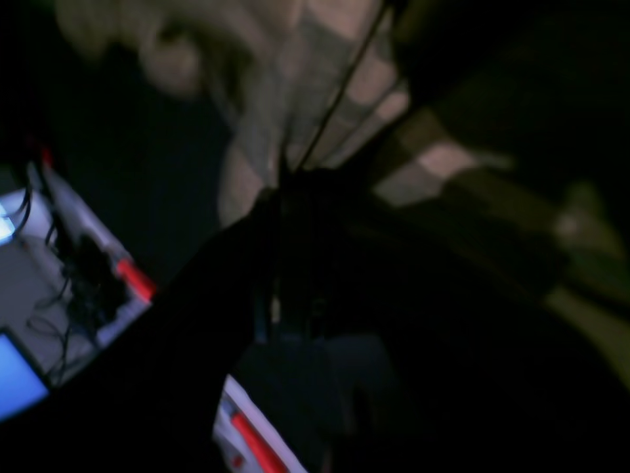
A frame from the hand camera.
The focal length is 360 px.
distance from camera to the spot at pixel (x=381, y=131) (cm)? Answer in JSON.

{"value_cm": 11.5}

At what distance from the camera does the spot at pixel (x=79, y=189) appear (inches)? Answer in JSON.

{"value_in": 15.5}

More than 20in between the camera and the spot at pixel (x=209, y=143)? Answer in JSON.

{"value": false}

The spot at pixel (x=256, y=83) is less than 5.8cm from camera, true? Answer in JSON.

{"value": false}

